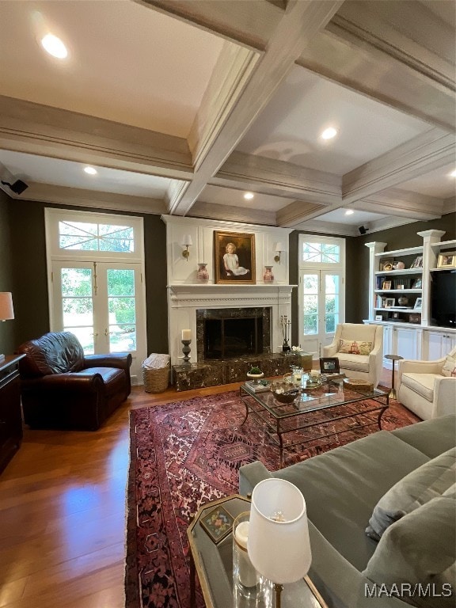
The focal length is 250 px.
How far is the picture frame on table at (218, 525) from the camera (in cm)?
101.4
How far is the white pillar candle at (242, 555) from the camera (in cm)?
82.9
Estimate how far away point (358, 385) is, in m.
2.619
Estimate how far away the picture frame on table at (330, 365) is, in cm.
311.1
